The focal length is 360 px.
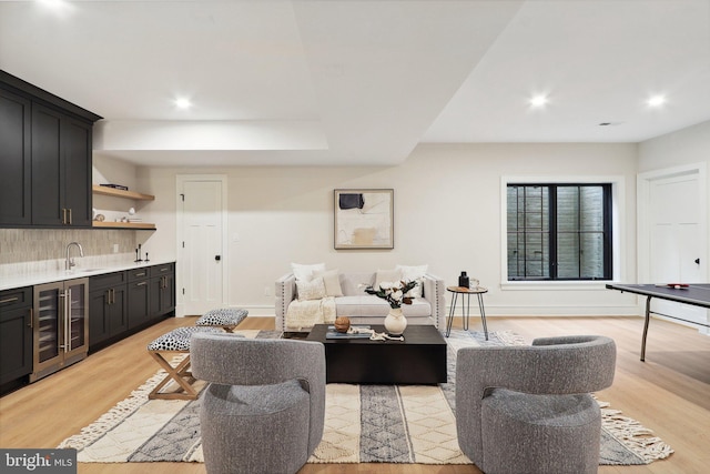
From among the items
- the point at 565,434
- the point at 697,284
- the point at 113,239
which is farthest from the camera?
the point at 113,239

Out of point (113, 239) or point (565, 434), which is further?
point (113, 239)

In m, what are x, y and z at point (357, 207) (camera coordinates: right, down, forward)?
(0.04, -0.46, 5.53)

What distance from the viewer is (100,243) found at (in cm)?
474

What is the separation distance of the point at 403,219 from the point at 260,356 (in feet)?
13.7

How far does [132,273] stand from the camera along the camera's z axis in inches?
175

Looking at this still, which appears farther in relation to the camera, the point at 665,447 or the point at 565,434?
the point at 665,447

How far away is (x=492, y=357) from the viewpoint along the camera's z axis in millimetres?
1698

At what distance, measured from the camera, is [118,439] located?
7.37ft

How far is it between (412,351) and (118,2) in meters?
3.10

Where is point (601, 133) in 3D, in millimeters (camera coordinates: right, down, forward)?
(3410, -1425, 5023)

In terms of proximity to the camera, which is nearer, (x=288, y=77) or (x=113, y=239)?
(x=288, y=77)

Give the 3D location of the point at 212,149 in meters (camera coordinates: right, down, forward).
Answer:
(-1.76, -1.08, 4.48)

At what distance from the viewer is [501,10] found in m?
1.68

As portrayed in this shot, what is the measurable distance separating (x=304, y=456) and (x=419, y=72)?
2359 millimetres

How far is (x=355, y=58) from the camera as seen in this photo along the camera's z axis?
7.18 feet

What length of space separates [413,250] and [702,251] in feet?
11.9

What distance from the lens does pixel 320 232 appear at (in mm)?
5594

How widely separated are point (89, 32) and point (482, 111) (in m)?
3.61

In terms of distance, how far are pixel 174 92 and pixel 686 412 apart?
495 centimetres

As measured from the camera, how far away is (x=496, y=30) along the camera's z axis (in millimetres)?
1857

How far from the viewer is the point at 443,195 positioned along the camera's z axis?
5.56 meters

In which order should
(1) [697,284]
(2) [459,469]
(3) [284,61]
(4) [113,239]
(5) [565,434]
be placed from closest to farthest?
(5) [565,434]
(2) [459,469]
(3) [284,61]
(1) [697,284]
(4) [113,239]
